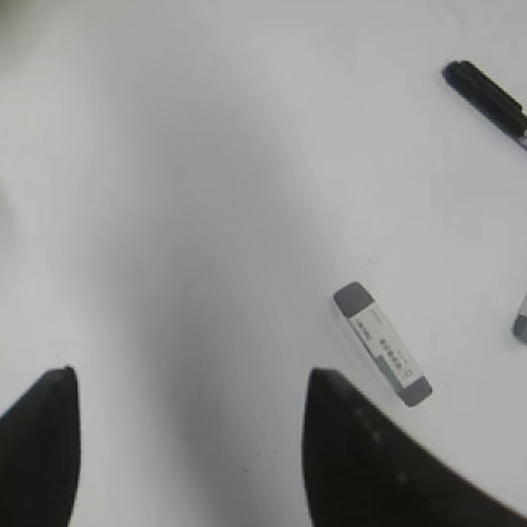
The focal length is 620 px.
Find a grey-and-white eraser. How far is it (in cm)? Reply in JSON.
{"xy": [382, 342], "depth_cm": 31.4}
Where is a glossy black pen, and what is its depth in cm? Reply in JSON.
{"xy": [470, 81], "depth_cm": 29.9}
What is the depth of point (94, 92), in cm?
29.4
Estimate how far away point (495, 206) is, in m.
0.313
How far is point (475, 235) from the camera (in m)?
0.314
